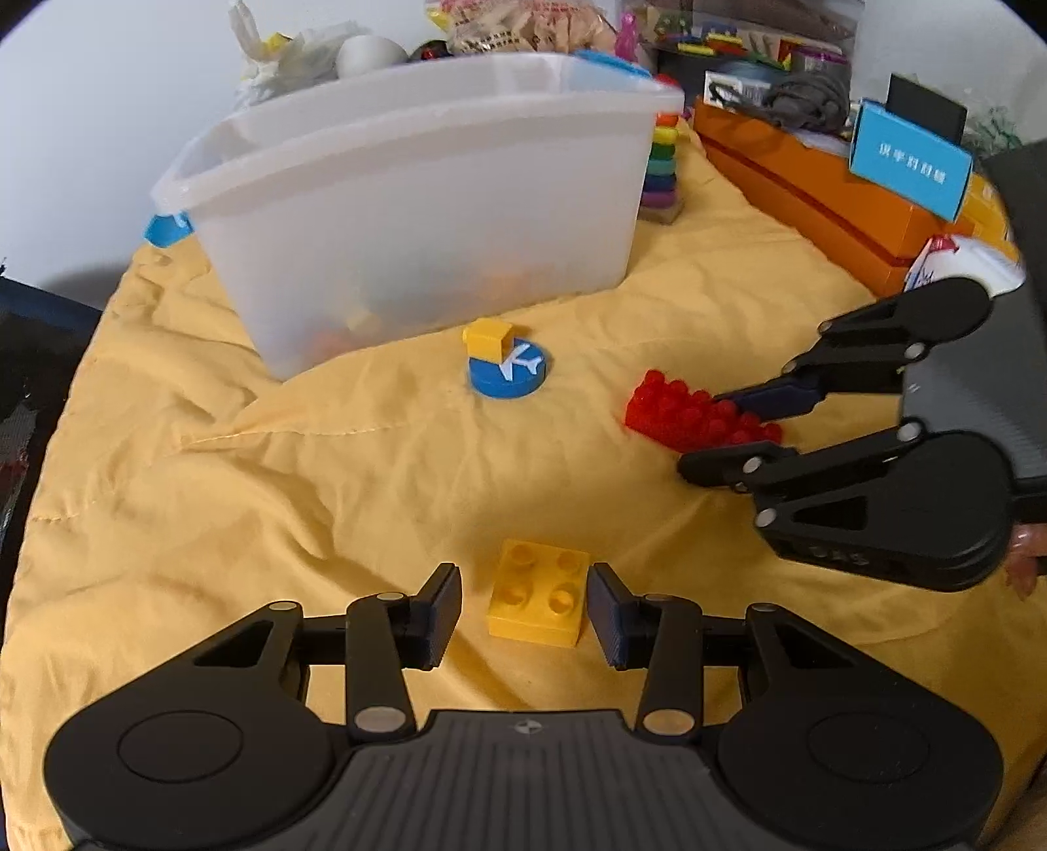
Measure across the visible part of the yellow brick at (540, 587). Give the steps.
Physical size ≈ 3.3 cm
Endpoints: (530, 643), (548, 545)
Apparent size = sqrt((548 - 530)^2 + (643 - 545)^2) = 100 px
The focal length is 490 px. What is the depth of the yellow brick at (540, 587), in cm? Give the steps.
Distance = focal length * physical size / apparent size = 490 * 3.3 / 100 = 16.2 cm
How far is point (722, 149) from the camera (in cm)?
39.8
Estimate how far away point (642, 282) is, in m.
0.29
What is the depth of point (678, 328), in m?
0.25
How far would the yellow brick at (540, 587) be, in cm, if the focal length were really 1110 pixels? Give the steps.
Distance = focal length * physical size / apparent size = 1110 * 3.3 / 100 = 36.6 cm
